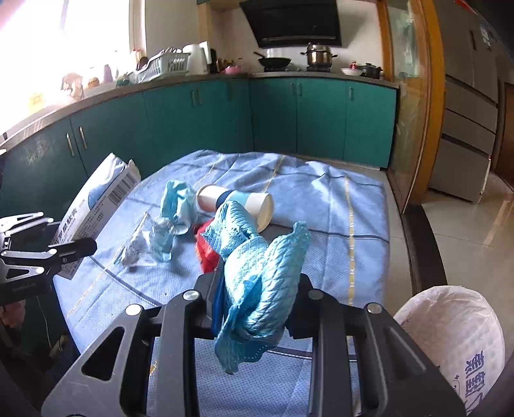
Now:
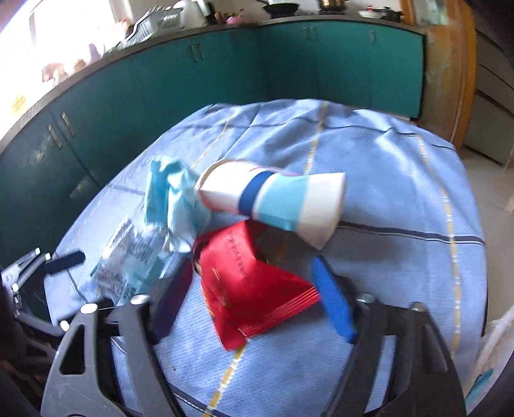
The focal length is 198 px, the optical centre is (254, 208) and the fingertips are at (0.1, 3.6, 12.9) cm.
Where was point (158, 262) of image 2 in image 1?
[170, 237]
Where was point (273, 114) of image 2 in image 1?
[246, 162]
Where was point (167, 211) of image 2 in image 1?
[176, 209]
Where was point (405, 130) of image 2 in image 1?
[336, 174]
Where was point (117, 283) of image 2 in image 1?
[144, 248]
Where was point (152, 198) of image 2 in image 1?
[166, 202]
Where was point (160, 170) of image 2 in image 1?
[173, 187]
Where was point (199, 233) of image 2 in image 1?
[192, 222]
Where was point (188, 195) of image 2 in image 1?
[189, 200]
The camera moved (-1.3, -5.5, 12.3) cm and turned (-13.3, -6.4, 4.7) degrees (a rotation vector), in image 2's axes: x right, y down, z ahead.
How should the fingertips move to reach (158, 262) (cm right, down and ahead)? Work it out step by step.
Same point in image 1: (170, 237)
Lens distortion: large, but it has little effect on this depth
With the camera's turn undone = (170, 237) rotated by (13.3, 6.4, -4.7) degrees = (196, 196)
Shift in y = 196 - 262 = -66 px
Pixels from centre = 196 - 208 = -12 px
Depth = (focal length · move down - pixels from centre · move ahead) / shift = (198 · (-5.5) - (-12) · 12.3) / (-66) = (-1089 - (-147.6)) / (-66) = -941.4 / (-66) = 14.3 cm
Right of the camera ≈ -7.8 cm
Down from the camera ≈ 4.4 cm
Offset = (right, down, depth) - fingertips = (-7.8, 4.4, 14.3) - (0.1, 3.6, 12.9) = (-7.9, 0.8, 1.4) cm
Between the fingers? no
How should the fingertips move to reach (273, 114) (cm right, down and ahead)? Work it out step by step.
Same point in image 1: (246, 162)
Lens distortion: too large to triangulate
Depth by eye ≈ 29.9 cm
Right of the camera ≈ 3.2 cm
Down from the camera ≈ -15.5 cm
Offset = (right, down, depth) - fingertips = (3.2, -15.5, 29.9) - (0.1, 3.6, 12.9) = (3.1, -19.1, 17.0) cm
Between the fingers? no
